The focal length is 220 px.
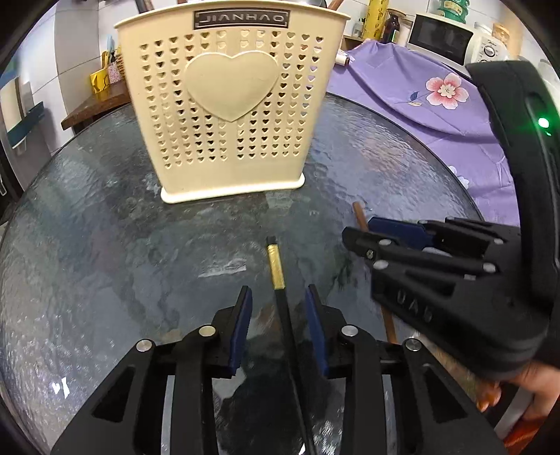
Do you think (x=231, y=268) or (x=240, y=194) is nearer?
(x=231, y=268)

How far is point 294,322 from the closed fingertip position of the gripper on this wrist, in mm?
22

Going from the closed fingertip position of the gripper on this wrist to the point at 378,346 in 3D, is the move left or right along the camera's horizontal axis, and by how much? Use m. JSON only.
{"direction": "right", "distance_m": 0.039}

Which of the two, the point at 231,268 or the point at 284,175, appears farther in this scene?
the point at 284,175

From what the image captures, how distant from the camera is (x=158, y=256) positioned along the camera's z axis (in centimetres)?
14.2

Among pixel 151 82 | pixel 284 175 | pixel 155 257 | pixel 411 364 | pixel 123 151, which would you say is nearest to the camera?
pixel 411 364

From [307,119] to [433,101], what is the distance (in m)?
0.690

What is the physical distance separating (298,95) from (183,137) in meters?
0.085

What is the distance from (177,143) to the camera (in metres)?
0.130

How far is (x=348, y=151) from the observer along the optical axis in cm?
25.8

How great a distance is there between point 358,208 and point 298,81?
0.415 ft

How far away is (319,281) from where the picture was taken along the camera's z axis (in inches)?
5.75

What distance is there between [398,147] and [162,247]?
35.8 centimetres

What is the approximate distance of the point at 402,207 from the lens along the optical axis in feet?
0.675

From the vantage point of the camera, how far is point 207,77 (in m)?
0.096

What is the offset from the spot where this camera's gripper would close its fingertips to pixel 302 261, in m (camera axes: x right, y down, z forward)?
(0.017, -0.016, 0.024)

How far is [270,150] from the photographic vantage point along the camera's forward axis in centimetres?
15.7

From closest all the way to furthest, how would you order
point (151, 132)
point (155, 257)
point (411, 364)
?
1. point (411, 364)
2. point (151, 132)
3. point (155, 257)

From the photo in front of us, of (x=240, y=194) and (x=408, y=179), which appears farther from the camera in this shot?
(x=408, y=179)

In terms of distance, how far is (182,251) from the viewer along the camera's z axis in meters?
0.147

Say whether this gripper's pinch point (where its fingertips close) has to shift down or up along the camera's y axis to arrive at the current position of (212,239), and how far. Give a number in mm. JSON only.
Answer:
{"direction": "up", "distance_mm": 32}

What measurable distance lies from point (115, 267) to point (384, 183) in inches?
11.08

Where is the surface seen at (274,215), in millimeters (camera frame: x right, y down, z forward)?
(-5, -16, 176)

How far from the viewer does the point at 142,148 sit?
0.225 metres

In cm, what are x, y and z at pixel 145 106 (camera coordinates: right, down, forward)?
(-8.5, -8.1, 9.8)

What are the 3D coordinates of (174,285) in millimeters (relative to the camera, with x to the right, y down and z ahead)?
(-72, 34, 132)

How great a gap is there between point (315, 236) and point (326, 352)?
0.108 metres
